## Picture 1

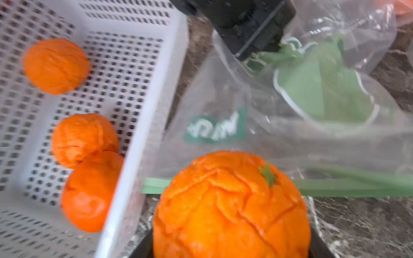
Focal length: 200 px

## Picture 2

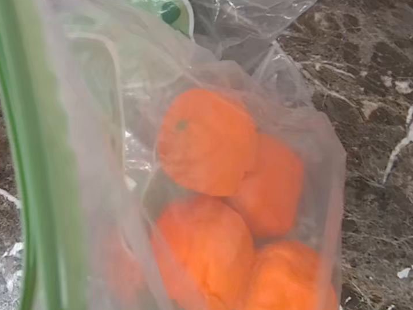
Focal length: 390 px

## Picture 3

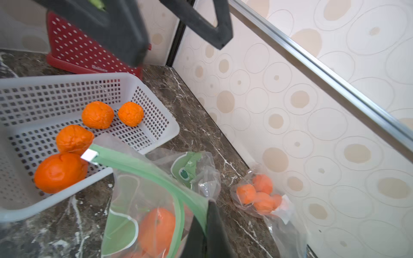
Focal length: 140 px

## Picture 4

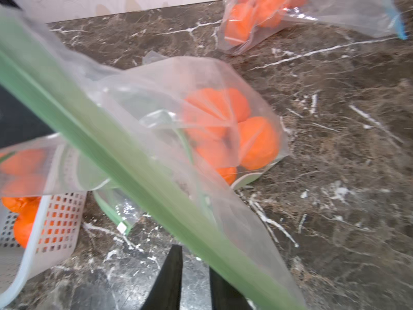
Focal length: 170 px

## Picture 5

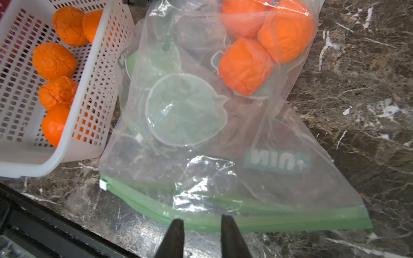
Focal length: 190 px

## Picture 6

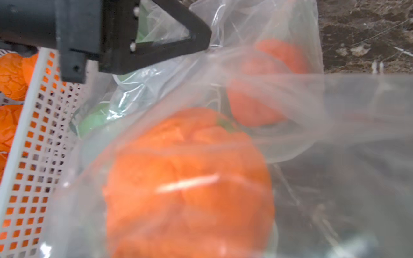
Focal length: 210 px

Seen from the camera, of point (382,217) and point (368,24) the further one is point (368,24).
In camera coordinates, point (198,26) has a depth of 0.167 m.
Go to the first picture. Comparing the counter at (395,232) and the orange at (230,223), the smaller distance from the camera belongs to the orange.
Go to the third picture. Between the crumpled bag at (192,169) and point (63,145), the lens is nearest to point (63,145).
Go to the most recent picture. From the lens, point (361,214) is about 0.190 m away.
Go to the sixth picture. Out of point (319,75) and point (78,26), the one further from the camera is point (319,75).
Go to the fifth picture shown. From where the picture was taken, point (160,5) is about 0.193 m away.
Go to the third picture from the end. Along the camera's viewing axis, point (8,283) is 0.206 m out.
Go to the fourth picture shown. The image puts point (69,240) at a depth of 0.266 m.
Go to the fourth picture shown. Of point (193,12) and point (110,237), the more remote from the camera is point (193,12).
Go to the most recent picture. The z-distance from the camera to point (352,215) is 0.191 m.
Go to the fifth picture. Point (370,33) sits 0.278 m from the camera.
